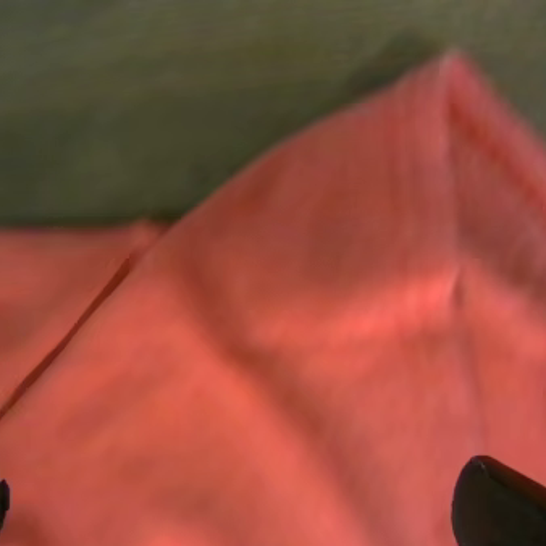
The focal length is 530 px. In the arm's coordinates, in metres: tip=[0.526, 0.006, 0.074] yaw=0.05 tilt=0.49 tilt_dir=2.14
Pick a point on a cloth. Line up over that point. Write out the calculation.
Cloth: pixel (235, 378)
Where the gripper would land: (289, 395)
Offset right in the image ≈ -0.019 m
Offset up in the image ≈ 0.005 m
Image right, in the arm's axes = (cos(yaw), sin(yaw)) = (cos(0.05), sin(0.05)) = (0.999, 0.050)
Image up, in the arm's axes = (-sin(yaw), cos(yaw)) = (-0.050, 0.999)
Move = offset right · image right + offset up · image up = -0.019 · (0.999, 0.050) + 0.005 · (-0.050, 0.999) = (-0.019, 0.004) m
New position = tip + move = (0.526, 0.006) + (-0.019, 0.004) = (0.507, 0.010) m
Length of the move = √((-0.019)² + 0.004²) = 0.019 m
Already lined up (within 0.02 m)? 0.019 < 0.02, so yes
